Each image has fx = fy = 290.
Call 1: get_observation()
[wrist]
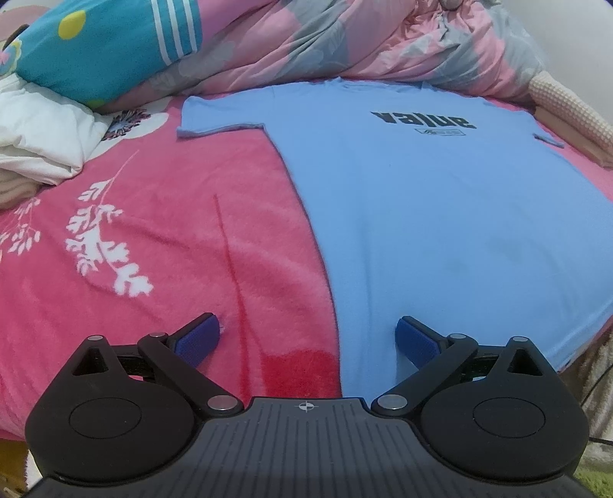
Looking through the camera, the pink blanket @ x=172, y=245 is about 17.9 centimeters away.
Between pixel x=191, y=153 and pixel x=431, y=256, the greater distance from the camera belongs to pixel x=191, y=153.
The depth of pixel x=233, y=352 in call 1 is 13.4 centimeters.
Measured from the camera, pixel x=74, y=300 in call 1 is 14.2 centimeters away.
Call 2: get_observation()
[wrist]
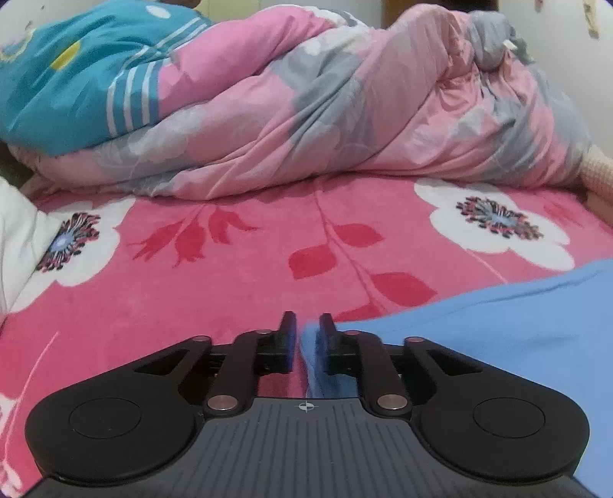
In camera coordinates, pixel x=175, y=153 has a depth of 32.9 centimeters.
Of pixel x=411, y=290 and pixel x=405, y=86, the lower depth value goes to pixel x=411, y=290.
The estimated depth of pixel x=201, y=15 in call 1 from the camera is 32.0 centimeters.
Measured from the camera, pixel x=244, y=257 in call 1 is 17.1 centimeters away.
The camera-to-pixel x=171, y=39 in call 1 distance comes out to 32.8 centimeters.
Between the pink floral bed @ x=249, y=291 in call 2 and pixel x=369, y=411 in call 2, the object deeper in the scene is the pink floral bed @ x=249, y=291 in call 2.
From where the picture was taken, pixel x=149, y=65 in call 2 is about 30.0 centimeters away.
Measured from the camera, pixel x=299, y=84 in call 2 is 34.7 centimeters away.
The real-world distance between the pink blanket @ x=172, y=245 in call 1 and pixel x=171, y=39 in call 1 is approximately 38.9 centimeters.
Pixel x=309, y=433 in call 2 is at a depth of 5.4 centimeters.
